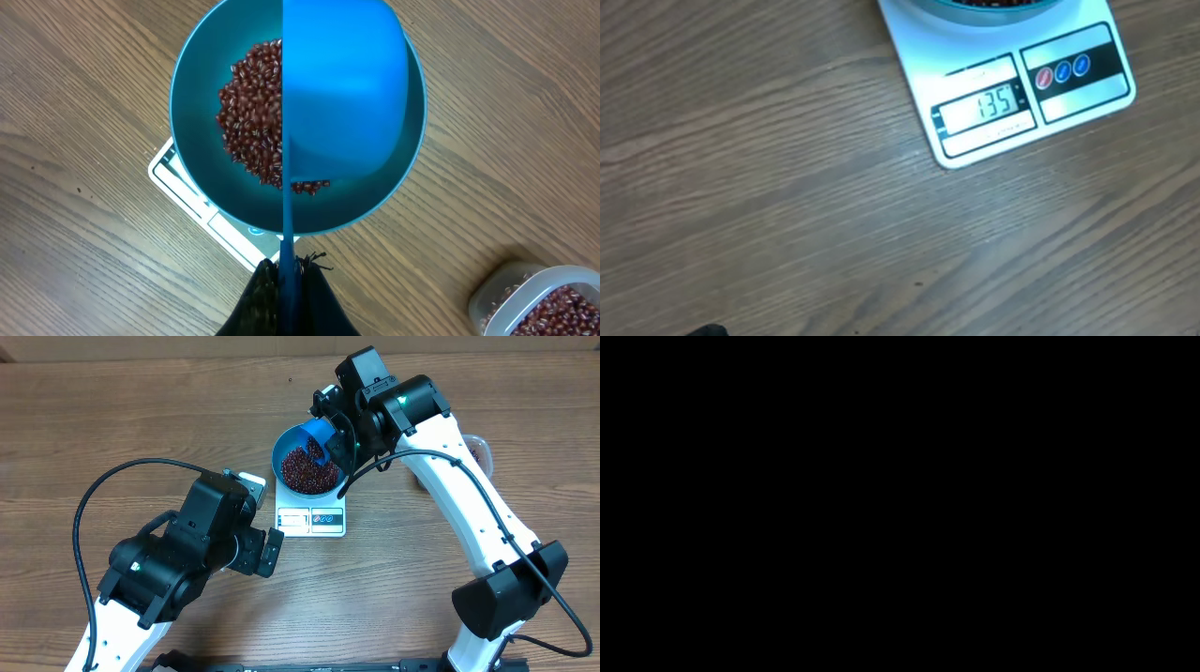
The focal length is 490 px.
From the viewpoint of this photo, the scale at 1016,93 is 13.1 inches away.
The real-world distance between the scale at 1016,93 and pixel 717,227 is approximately 8.9 inches.
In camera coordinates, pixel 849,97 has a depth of 14.1 inches.
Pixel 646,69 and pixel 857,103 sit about 5.9 inches from each other.
